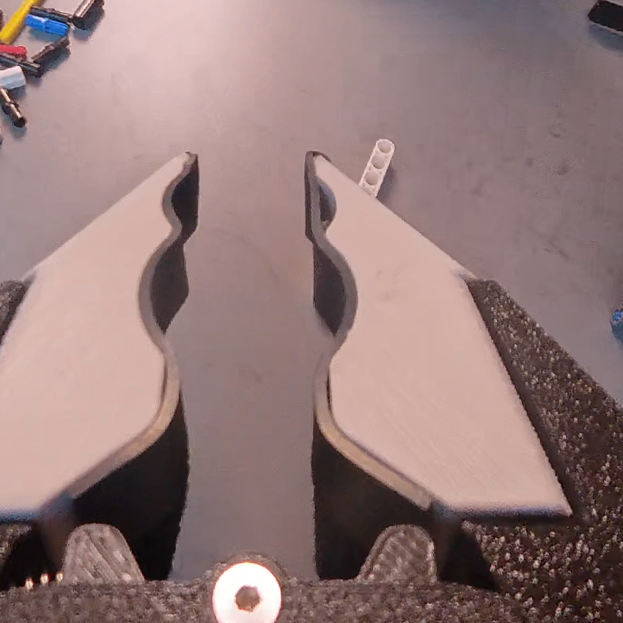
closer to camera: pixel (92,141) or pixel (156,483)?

Pixel (156,483).

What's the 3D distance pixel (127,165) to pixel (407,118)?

11.4cm.

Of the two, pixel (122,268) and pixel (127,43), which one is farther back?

Pixel (127,43).

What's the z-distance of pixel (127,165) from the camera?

20.3cm.

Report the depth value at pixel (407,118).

23.7cm.

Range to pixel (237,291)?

19.6cm.

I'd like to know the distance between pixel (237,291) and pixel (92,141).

7.8cm.

